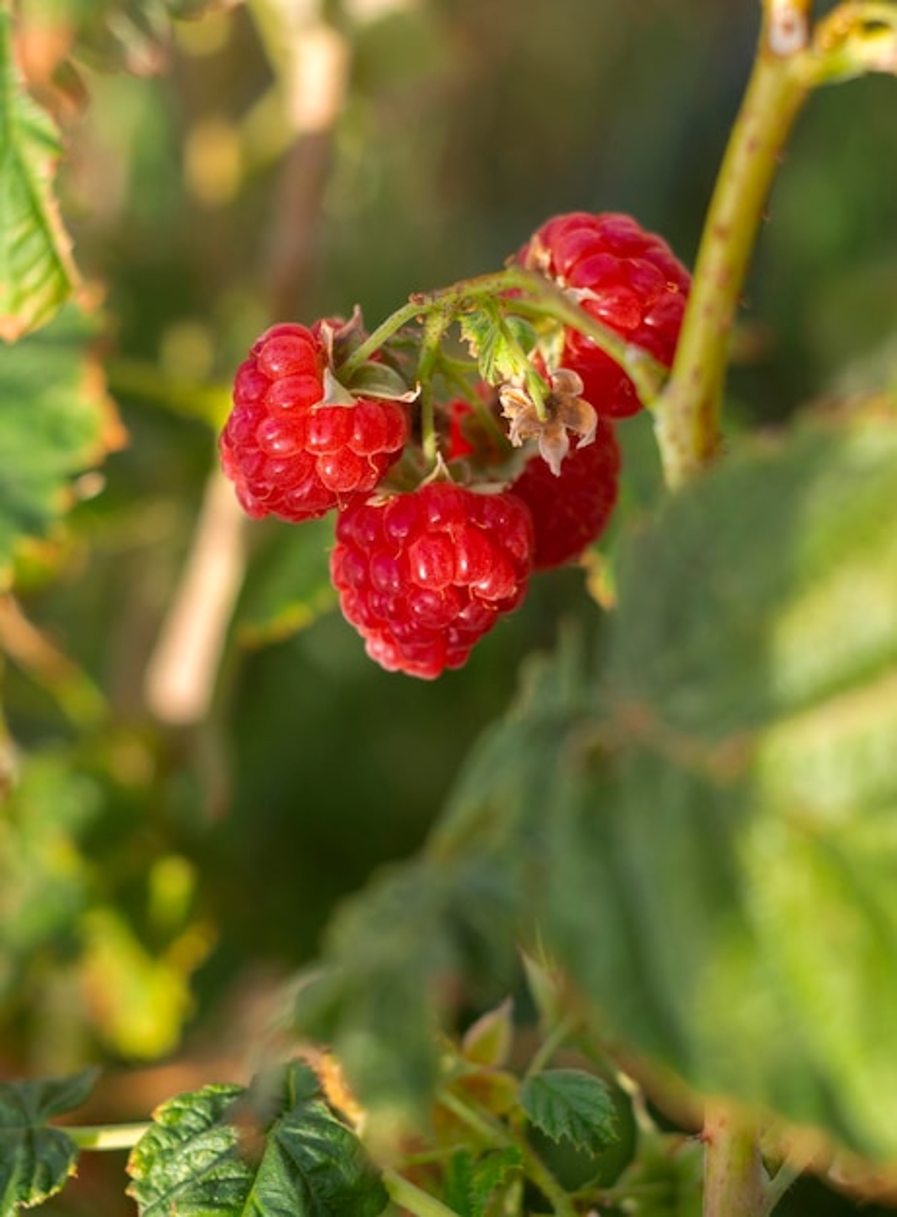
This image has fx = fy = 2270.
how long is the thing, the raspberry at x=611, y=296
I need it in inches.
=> 0.8 inches.
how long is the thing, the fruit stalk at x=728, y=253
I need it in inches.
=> 1.7 inches.
